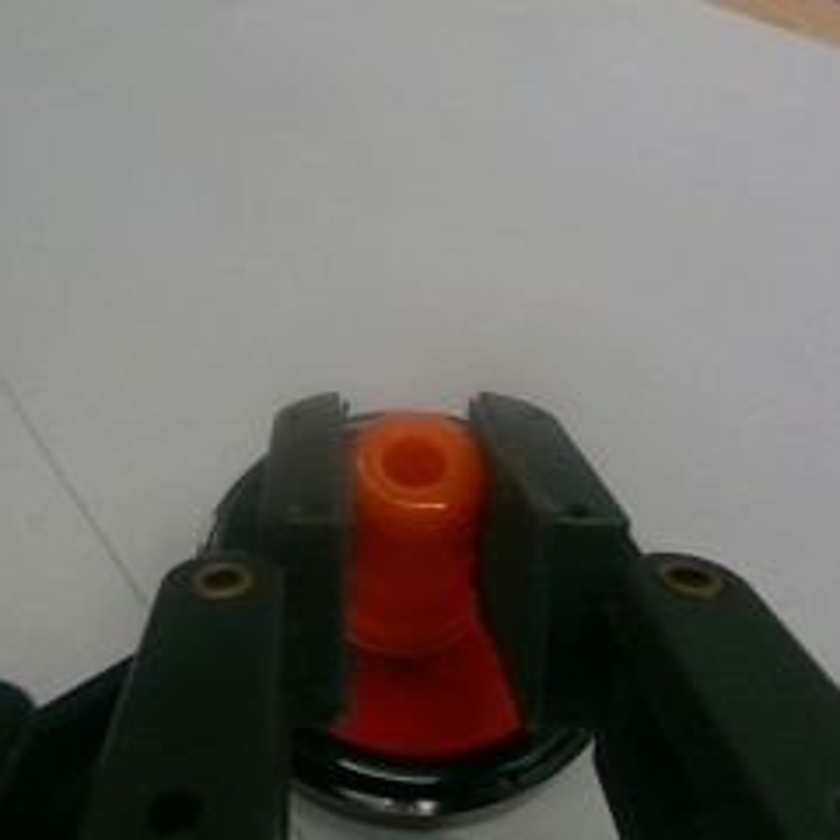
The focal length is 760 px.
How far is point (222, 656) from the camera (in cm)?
6.1
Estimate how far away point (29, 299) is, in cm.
18.1
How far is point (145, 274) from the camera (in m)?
0.187
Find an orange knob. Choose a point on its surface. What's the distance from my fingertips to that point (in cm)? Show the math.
Where the fingertips would meet: pixel (401, 477), depth ≈ 11.2 cm
Orange knob: pixel (411, 453), depth ≈ 9.8 cm
Forward = object depth − fingertip depth = 9.8 − 11.2 = -1.4 cm
Right of the fingertips ≈ 0.0 cm
Down from the fingertips ≈ -0.4 cm
Total distance = √(forward² + right² + down²) = √((-1.4)² + 0.0² + (-0.4)²) = 1.5 cm
